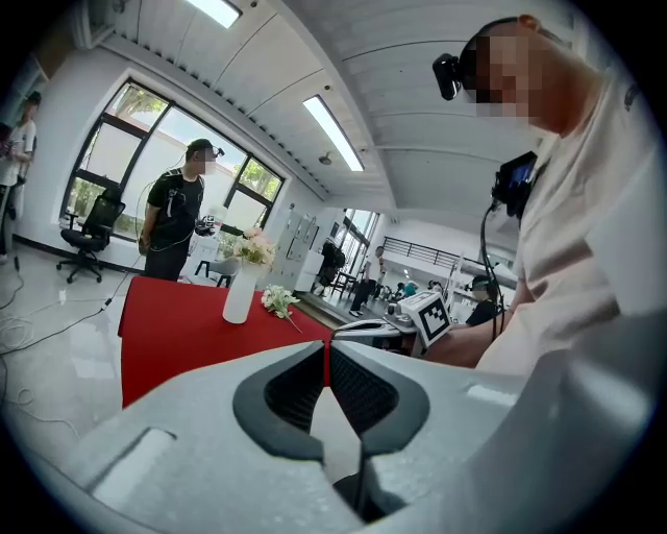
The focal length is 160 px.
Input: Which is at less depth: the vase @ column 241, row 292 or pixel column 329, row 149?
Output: The vase @ column 241, row 292
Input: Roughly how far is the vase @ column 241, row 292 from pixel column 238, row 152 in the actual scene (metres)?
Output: ~3.18 meters
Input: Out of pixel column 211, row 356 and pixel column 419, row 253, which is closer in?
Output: Pixel column 211, row 356
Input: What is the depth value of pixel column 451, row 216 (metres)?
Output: ~2.45 meters
